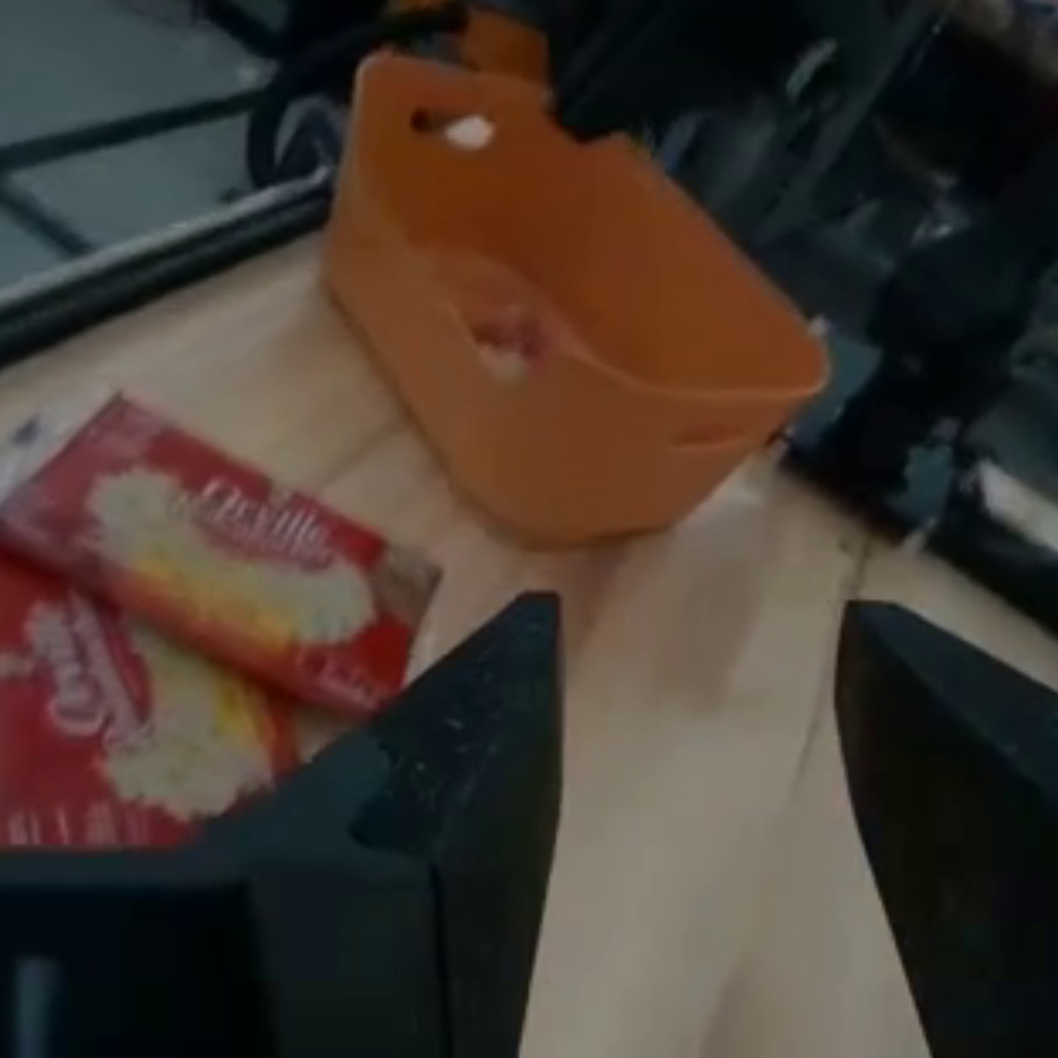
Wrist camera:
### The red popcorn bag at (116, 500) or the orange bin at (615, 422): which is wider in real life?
The orange bin.

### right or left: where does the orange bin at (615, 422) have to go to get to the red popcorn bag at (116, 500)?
Left.

